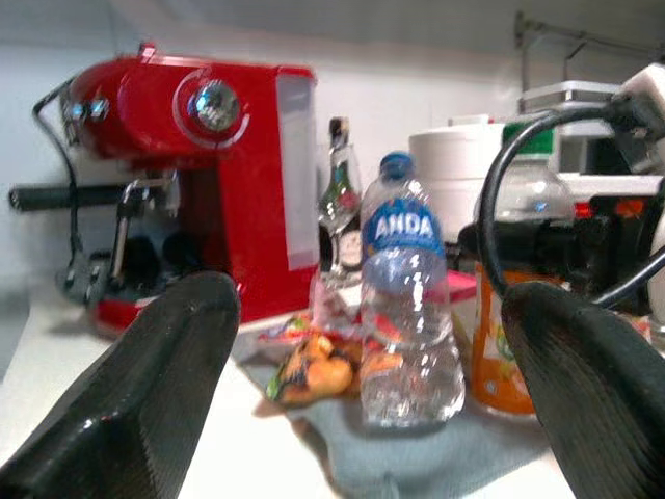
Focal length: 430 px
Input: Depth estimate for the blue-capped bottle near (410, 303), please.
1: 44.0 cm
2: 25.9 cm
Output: 2: 25.9 cm
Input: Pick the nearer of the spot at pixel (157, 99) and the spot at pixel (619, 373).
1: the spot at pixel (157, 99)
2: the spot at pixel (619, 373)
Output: 2: the spot at pixel (619, 373)
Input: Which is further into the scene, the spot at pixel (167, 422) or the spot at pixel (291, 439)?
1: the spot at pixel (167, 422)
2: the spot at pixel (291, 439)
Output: 2: the spot at pixel (291, 439)
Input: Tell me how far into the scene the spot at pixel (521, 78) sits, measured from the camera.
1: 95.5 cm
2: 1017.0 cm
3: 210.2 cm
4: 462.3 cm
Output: 1: 95.5 cm
